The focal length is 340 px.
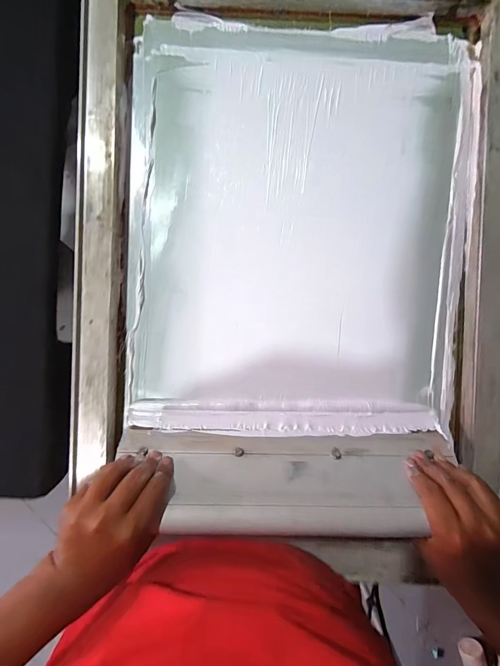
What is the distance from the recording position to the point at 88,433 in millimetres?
370

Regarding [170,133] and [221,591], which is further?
[170,133]

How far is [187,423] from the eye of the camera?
0.38 meters

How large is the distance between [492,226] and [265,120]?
277mm

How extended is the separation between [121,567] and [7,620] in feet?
0.33

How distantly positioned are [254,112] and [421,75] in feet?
0.64

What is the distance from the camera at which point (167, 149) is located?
0.39 m

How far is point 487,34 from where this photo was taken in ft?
1.21

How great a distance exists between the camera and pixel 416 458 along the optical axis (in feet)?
1.13

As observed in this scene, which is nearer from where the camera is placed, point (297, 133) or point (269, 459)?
point (269, 459)

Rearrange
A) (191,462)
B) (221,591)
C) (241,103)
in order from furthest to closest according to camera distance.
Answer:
(241,103)
(191,462)
(221,591)

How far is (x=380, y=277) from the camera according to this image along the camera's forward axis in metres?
0.39

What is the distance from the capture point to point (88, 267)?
14.59 inches

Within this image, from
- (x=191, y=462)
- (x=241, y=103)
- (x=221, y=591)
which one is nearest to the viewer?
(x=221, y=591)

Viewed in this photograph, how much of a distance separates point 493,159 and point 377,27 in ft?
0.65

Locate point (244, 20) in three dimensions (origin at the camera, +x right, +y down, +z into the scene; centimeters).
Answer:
(-0.6, -35.5, 38.6)

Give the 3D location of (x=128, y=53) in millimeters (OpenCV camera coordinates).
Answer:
(-136, -314, 382)

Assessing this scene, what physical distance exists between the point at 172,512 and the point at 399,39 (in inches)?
21.98

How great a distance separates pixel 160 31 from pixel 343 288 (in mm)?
359

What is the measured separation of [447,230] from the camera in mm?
394

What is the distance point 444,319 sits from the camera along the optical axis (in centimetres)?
39.6

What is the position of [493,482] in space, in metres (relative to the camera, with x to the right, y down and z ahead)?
(0.271, 0.167, 0.378)

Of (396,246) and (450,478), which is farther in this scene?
(396,246)
